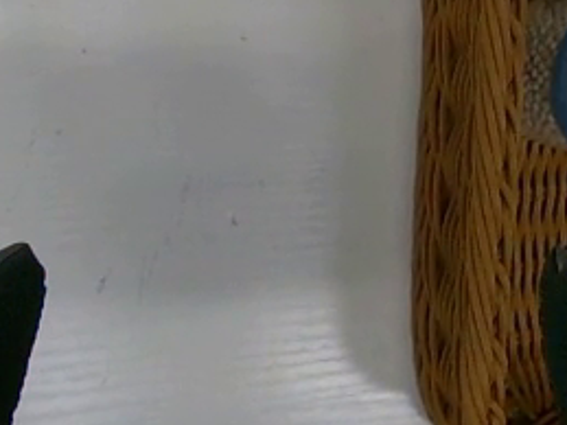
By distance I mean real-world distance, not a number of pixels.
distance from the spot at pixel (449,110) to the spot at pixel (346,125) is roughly 0.038 metres
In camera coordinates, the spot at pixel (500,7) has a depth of 0.257 metres.
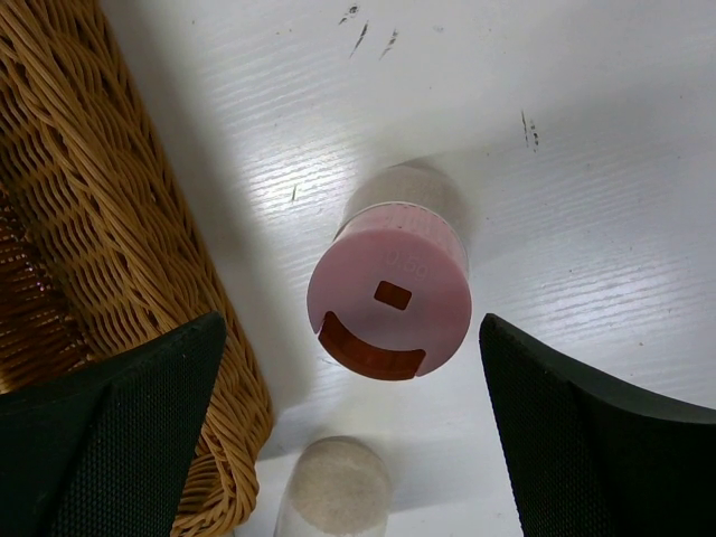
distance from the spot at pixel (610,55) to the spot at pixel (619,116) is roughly 0.026 metres
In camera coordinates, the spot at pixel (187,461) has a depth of 0.119 metres.
